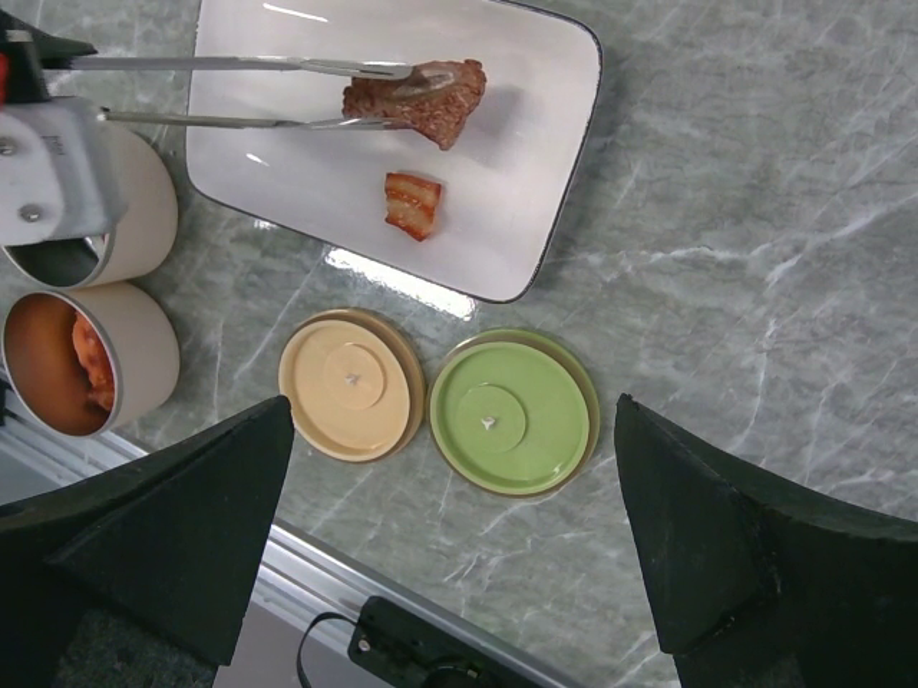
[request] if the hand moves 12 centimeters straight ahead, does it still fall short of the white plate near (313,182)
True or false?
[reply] True.
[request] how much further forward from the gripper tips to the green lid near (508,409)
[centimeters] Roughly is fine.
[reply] 12
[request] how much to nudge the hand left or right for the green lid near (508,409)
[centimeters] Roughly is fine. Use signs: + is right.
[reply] 3
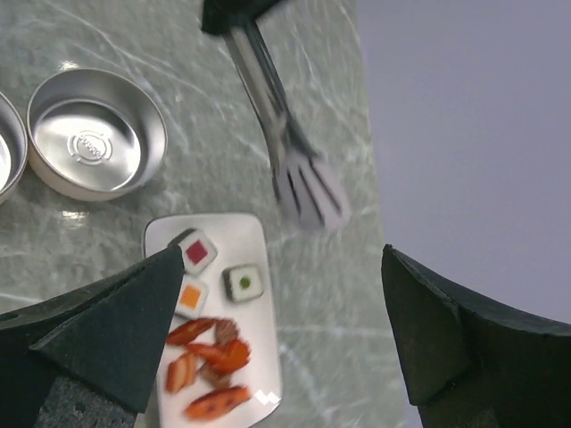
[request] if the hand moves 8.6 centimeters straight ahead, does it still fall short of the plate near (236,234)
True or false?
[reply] True.
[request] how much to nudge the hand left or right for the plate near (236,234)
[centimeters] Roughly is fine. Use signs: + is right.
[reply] -7
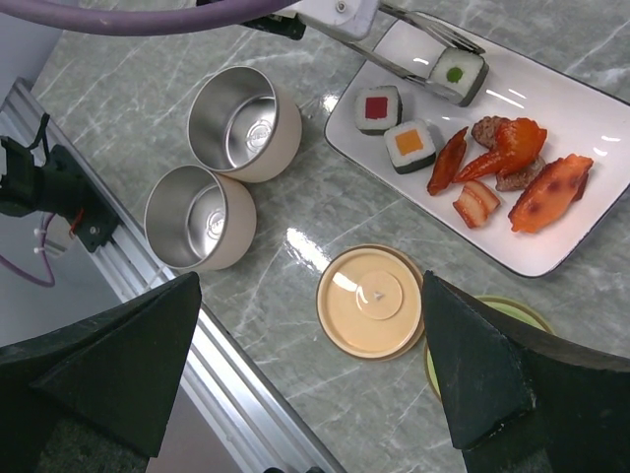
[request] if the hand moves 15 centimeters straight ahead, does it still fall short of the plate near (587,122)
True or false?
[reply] True.
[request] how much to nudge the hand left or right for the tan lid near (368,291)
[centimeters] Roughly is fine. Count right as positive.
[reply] 5
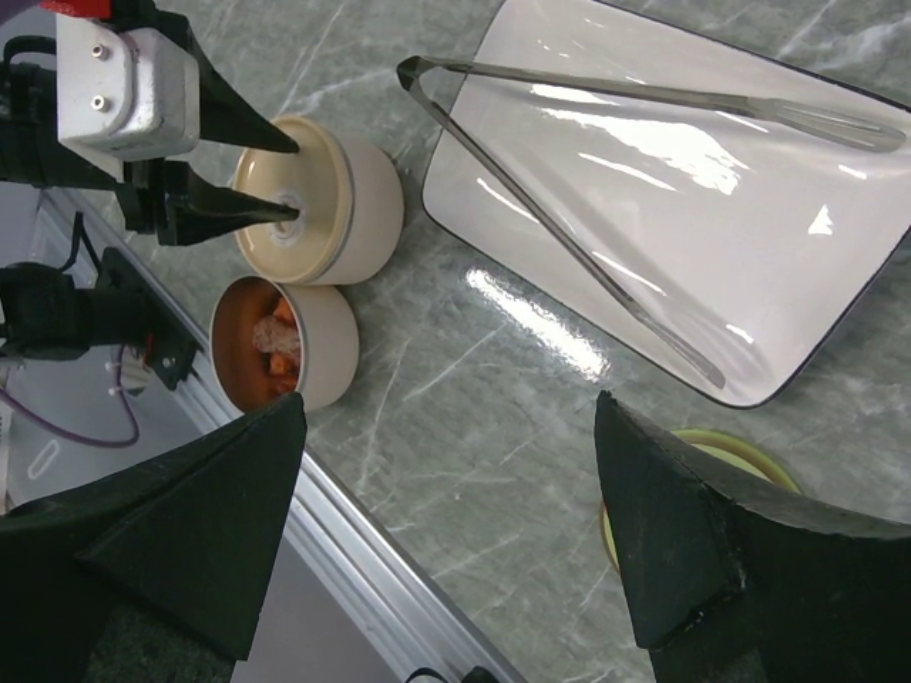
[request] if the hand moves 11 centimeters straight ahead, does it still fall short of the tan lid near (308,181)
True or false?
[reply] True.
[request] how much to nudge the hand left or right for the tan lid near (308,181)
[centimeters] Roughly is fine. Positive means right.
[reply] -10
